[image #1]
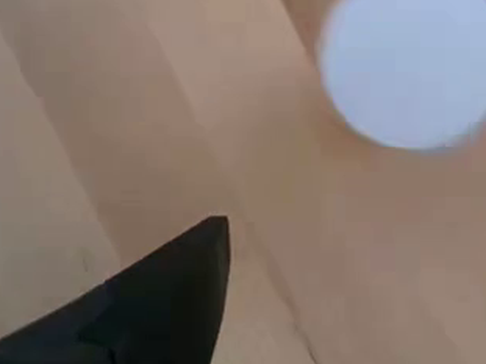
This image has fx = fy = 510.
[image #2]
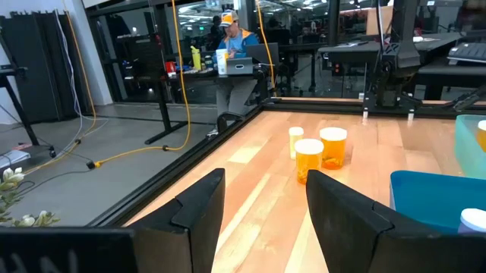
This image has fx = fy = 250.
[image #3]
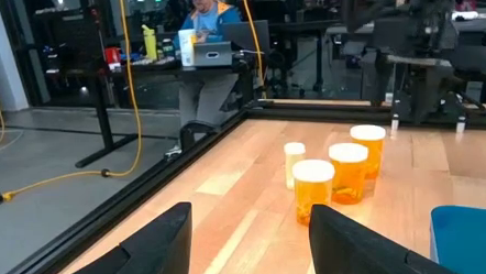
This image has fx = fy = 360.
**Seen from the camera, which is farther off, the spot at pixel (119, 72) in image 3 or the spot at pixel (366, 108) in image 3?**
The spot at pixel (119, 72) in image 3 is the farther one.

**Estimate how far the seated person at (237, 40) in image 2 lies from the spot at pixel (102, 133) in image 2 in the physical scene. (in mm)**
2364 mm or so.

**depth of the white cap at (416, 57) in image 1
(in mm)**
The camera is 121 mm from the white cap at (416, 57) in image 1.

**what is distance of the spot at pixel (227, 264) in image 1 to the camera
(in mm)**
Somewhere near 109 mm.

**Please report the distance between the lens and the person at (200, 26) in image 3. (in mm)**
Its depth is about 2492 mm.

